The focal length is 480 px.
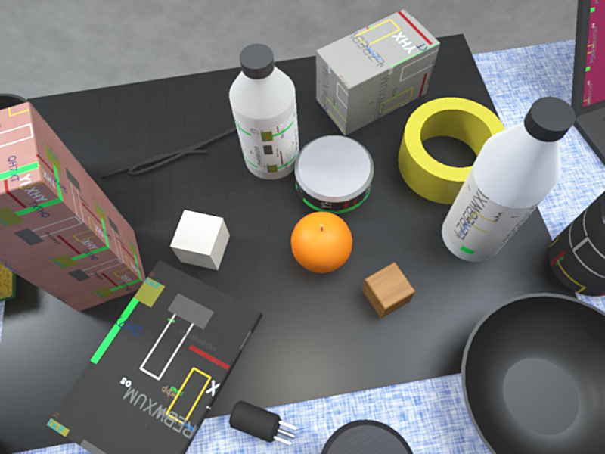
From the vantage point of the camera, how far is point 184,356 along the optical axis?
17.95 inches

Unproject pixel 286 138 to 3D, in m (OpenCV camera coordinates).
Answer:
(-0.017, -0.090, 0.496)

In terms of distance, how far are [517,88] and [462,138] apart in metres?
0.11

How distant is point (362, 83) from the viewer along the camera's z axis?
1.668 ft

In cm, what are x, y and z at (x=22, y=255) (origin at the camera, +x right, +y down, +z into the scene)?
(-21.6, 2.2, 37.3)

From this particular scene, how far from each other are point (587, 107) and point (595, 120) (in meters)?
0.02

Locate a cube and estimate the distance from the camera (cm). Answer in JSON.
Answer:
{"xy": [388, 290], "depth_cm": 45.5}

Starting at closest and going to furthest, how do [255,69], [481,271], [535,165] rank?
[535,165], [255,69], [481,271]

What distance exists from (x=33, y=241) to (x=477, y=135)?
17.73 inches

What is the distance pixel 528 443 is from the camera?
421 mm

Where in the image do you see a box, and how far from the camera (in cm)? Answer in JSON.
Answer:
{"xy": [375, 70], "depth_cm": 51.2}

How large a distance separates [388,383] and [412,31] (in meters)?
0.37

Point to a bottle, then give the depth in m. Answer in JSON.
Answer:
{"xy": [265, 114], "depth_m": 0.453}

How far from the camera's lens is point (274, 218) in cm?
53.1

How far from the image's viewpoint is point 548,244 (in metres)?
0.51

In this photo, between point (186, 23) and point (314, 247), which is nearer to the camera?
point (314, 247)

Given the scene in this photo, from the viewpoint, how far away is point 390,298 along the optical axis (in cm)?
45.1

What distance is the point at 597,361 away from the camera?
43.9cm

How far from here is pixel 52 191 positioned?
1.060ft

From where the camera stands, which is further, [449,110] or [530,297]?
[449,110]
